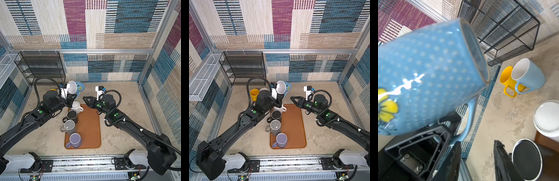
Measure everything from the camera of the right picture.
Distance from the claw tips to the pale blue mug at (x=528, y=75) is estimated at 32 centimetres.
